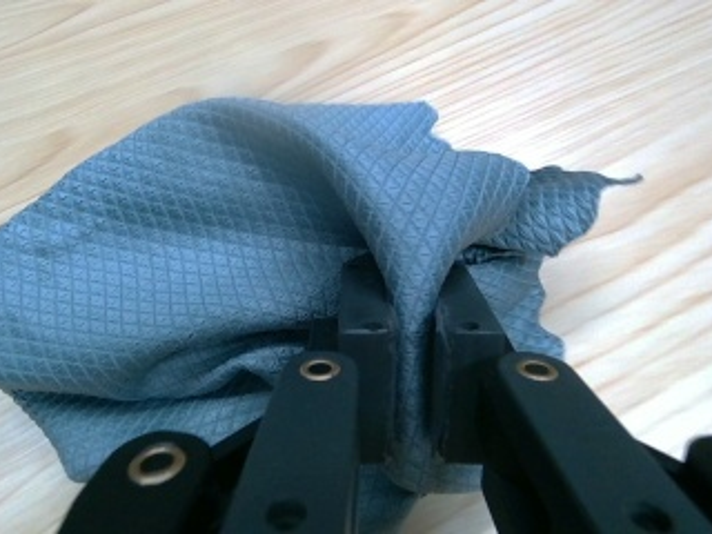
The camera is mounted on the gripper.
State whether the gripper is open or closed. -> The gripper is mostly closed, with its fingers pinching a fold of fabric.
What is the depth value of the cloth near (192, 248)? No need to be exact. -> 11 cm.
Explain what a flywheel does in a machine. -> A flywheel stores rotational energy and helps keep a machine's speed steady.
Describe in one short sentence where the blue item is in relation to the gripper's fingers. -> Part of the blue cloth is between the gripper's two fingers.
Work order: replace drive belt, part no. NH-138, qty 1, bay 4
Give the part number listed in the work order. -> NH-138
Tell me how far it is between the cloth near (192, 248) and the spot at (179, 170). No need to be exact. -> 2 cm.
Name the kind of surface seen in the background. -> Light wood-grain surface
